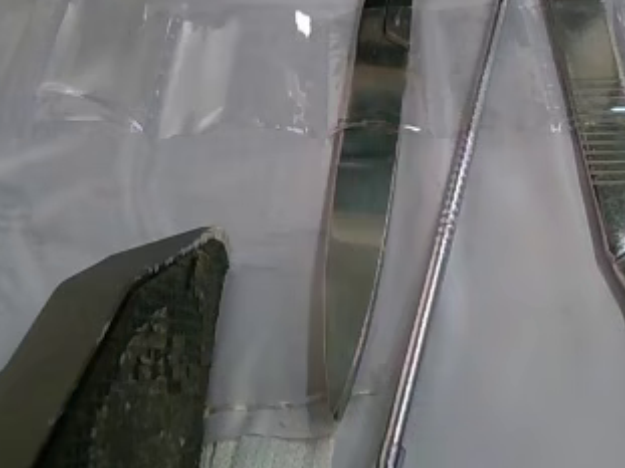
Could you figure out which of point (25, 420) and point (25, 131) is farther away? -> point (25, 131)
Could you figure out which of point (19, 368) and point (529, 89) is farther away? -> point (529, 89)
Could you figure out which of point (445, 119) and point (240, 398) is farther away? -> point (445, 119)
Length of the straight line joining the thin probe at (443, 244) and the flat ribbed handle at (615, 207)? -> approx. 0.9 inches
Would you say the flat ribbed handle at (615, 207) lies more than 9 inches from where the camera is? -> no
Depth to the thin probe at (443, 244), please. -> approx. 4.1 inches
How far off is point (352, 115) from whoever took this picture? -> approx. 4.7 inches
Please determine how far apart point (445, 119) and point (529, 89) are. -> approx. 0.6 inches
